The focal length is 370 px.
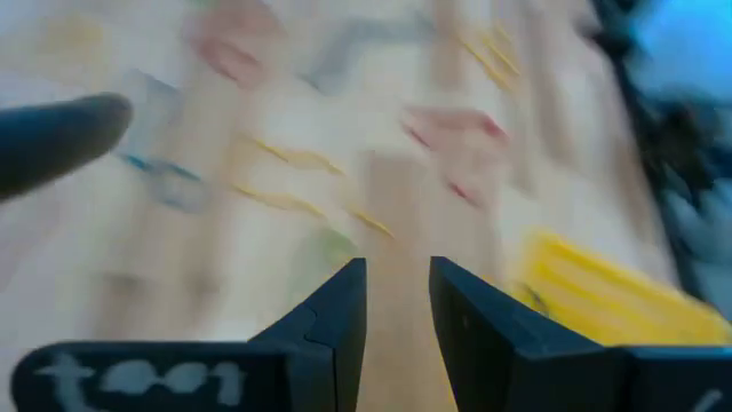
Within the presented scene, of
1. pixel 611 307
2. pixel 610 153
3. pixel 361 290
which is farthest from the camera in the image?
pixel 610 153

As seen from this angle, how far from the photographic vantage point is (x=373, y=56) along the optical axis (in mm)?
361

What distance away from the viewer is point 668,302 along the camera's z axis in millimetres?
214

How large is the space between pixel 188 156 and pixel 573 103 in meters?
0.349

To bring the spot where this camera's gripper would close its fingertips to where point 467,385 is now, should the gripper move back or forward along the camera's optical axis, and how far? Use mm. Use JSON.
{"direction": "back", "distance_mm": 30}

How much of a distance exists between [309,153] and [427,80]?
137mm

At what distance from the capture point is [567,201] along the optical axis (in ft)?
0.982

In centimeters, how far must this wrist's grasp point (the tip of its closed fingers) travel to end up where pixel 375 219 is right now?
17.4

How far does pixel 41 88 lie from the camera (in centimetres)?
32.0

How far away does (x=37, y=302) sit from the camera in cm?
24.1

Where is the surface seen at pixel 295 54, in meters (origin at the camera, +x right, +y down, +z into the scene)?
(-0.070, -0.151, 0.356)

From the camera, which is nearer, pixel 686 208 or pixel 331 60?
pixel 686 208

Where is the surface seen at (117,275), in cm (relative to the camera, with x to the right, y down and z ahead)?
(-17.3, 4.4, 25.2)

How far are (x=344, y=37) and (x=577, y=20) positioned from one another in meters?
0.260

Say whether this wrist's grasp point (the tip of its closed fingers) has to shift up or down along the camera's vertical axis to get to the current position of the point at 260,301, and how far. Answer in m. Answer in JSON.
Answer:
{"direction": "down", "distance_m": 0.043}

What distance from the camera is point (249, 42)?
14.18 inches

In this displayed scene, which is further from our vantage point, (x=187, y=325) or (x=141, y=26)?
(x=141, y=26)

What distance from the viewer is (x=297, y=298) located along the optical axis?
25.3 cm

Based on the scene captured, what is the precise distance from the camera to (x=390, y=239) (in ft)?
0.905

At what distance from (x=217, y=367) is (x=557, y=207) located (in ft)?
1.018

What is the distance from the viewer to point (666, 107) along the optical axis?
0.319 metres

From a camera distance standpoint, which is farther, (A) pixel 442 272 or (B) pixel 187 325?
(B) pixel 187 325

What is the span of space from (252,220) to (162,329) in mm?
92

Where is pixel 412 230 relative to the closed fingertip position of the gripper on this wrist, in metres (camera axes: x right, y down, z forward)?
(0.023, -0.004, 0.170)

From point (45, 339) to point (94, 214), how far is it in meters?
0.088

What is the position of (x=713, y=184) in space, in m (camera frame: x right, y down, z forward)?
(0.254, -0.019, 0.270)

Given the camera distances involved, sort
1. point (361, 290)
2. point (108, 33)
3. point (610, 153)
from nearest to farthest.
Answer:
1. point (361, 290)
2. point (610, 153)
3. point (108, 33)
